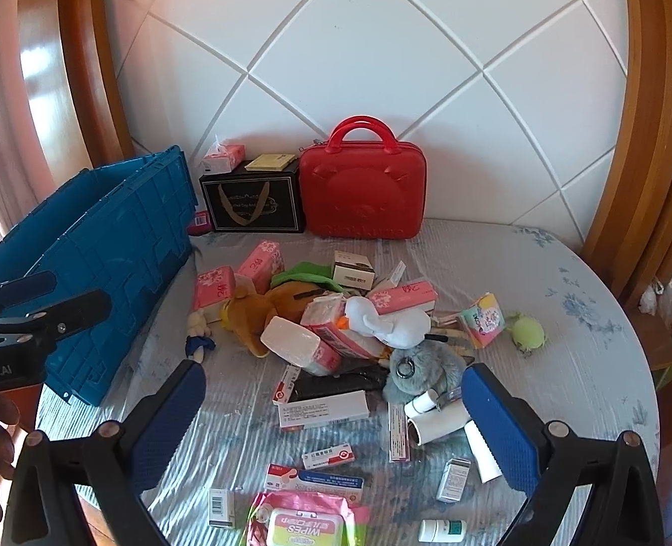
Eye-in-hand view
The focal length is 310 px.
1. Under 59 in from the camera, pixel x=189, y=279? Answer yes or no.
yes
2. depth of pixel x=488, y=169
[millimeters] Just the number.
753
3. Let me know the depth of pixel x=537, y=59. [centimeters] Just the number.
51
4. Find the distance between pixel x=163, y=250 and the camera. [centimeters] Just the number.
60
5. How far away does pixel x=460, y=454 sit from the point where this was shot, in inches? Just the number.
15
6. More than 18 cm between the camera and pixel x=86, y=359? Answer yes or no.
yes
